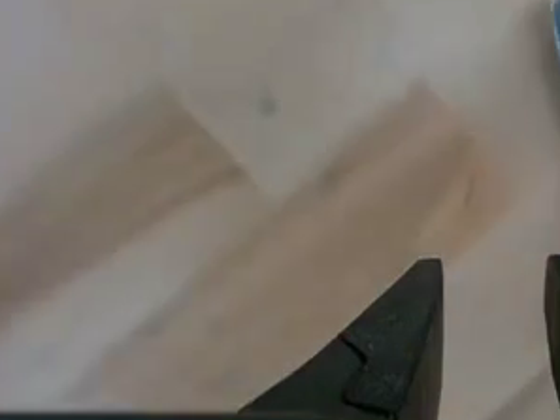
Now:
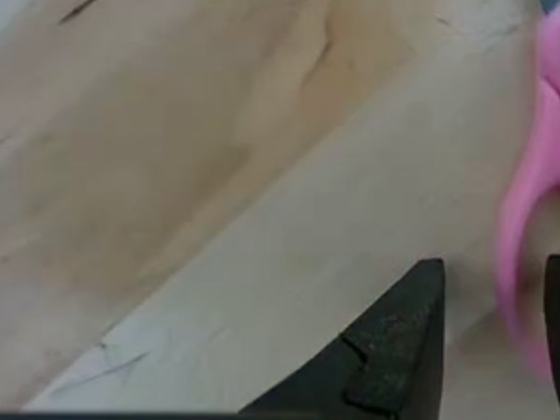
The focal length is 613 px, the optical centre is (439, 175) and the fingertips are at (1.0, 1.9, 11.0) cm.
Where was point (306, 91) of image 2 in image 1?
[455, 221]
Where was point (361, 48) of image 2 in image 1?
[488, 195]
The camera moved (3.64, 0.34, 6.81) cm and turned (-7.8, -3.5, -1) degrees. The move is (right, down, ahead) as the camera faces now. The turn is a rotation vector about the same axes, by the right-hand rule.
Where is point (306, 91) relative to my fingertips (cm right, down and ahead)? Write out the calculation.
In image 1: (455, 221)
Lens distortion: small
With the camera's turn undone = (455, 221) rotated by (7.8, 3.5, 1) degrees = (493, 138)
Disparity in x = 493 − 306 = 187 px
Pixels from centre = 493 − 439 = 54 px
Depth = (focal length × move right − pixels from centre × move ahead) ÷ disparity = (613 × 3.64 − 54 × 6.81) ÷ 187 = (2231.32 − 367.74) ÷ 187 = 1863.58 ÷ 187 = 10.0 cm
Right of the camera = (x − centre x) × depth ÷ focal length = (306 − 439) × 10.0 ÷ 613 = -2.2 cm
Down from the camera = (y − centre y) × depth ÷ focal length = (91 − 175) × 10.0 ÷ 613 = -1.4 cm
Offset = (right, down, depth) − fingertips = (-2.2, -1.4, 10.0) − (1.0, 1.9, 11.0) = (-3.2, -3.3, -1.0) cm
Between the fingers? no
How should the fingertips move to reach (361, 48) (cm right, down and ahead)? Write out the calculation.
In image 1: (488, 195)
Lens distortion: small
With the camera's turn undone = (488, 195) rotated by (7.8, 3.5, 1) degrees = (527, 112)
Disparity in x = 527 − 361 = 166 px
Pixels from centre = 527 − 439 = 88 px
Depth = (focal length × move right − pixels from centre × move ahead) ÷ disparity = (613 × 3.64 − 88 × 6.81) ÷ 166 = (2231.32 − 599.28) ÷ 166 = 1632.04 ÷ 166 = 9.8 cm
Right of the camera = (x − centre x) × depth ÷ focal length = (361 − 439) × 9.8 ÷ 613 = -1.2 cm
Down from the camera = (y − centre y) × depth ÷ focal length = (48 − 175) × 9.8 ÷ 613 = -2.0 cm
Offset = (right, down, depth) − fingertips = (-1.2, -2.0, 9.8) − (1.0, 1.9, 11.0) = (-2.2, -3.9, -1.2) cm
Between the fingers? no
